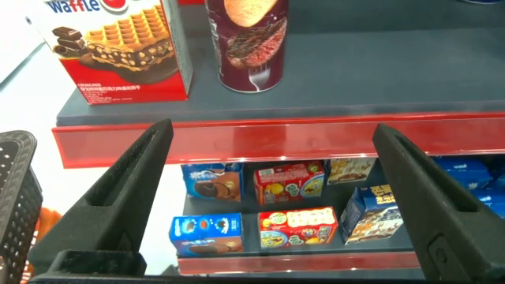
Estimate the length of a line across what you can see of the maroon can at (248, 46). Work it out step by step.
Real size ≈ 5.6 cm
Opposite edges: (214, 46), (282, 46)
Apparent size = 282 − 214 = 68 px
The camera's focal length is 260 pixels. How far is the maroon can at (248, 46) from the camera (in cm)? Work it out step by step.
Distance from the camera = focal length × real size / apparent size = 260 × 5.6 / 68 = 21.4 cm
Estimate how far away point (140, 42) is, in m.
0.180
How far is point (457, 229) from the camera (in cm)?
7.3
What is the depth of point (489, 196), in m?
0.438
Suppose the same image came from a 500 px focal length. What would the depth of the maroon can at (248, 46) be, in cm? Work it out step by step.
Distance from the camera = focal length × real size / apparent size = 500 × 5.6 / 68 = 41.2 cm
